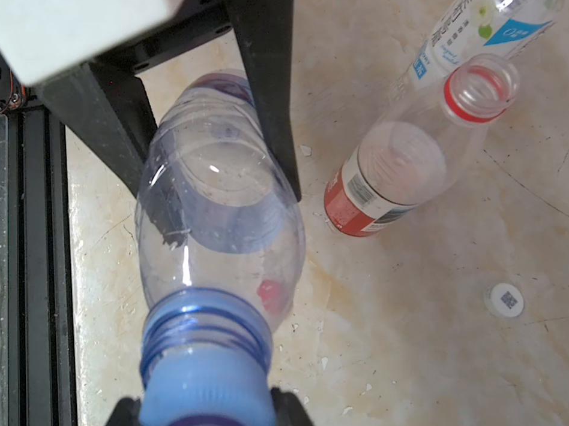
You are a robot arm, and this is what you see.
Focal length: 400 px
### Estimate the extra distance from the camera to point [26, 135] compared with point [153, 371]. Report lengths in meters.
0.308m

### Depth check: which is nearer the camera, point [223, 397] or point [456, 143]?
point [223, 397]

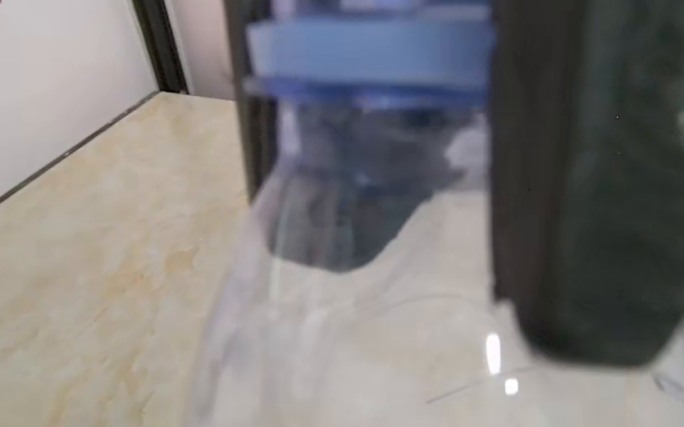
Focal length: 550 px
### Depth check: which is nearer the camera, point [88, 56] or point [112, 267]?
point [112, 267]

